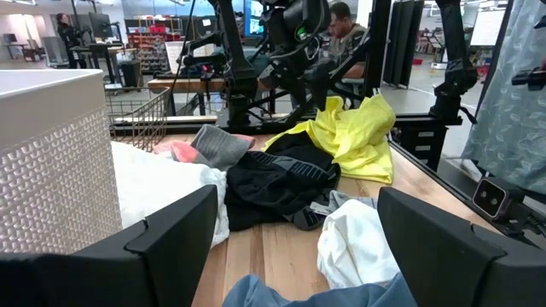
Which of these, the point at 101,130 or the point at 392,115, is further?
the point at 392,115

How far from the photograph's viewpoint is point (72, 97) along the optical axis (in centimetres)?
17.7

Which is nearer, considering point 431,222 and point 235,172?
point 431,222

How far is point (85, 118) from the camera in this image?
0.194m

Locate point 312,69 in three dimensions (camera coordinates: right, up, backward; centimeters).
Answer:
(7.4, 17.0, -54.1)

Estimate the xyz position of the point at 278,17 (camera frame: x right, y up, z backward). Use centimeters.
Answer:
(0.7, 26.1, -51.8)

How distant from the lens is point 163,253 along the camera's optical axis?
0.209ft

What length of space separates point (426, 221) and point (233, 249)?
0.986ft

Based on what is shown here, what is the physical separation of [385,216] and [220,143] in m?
0.467

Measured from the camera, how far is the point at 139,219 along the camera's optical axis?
0.988 ft

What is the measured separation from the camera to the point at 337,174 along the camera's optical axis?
513 millimetres

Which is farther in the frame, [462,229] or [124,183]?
[124,183]

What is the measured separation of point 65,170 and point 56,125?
30 mm

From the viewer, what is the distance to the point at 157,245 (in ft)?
0.203

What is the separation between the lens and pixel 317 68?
0.541 m

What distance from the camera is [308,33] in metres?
0.511

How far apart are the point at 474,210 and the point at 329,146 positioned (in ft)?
0.910
